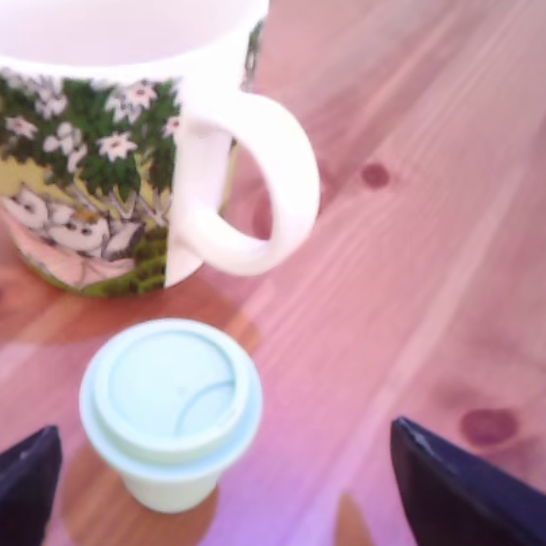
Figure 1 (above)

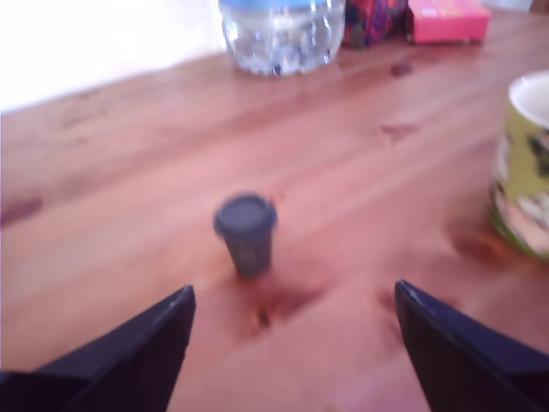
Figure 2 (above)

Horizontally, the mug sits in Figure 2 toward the right.
